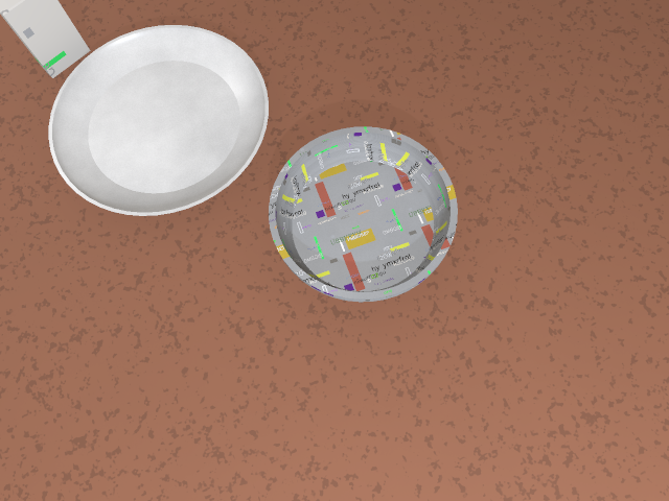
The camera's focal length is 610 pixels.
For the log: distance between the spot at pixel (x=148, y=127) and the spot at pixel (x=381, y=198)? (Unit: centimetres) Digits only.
16.5
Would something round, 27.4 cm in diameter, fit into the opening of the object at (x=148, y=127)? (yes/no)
No.
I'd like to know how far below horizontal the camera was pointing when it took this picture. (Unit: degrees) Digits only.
69
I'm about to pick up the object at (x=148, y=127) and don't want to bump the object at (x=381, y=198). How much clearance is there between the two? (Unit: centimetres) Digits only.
2.8
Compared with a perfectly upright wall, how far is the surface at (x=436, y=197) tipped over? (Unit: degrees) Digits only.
24
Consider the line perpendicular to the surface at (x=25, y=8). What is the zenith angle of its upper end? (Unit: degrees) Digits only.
90
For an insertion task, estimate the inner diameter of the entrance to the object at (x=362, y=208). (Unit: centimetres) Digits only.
10.1
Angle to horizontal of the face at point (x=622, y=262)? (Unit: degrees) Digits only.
0
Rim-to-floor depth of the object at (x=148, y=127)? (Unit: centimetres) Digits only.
1.2
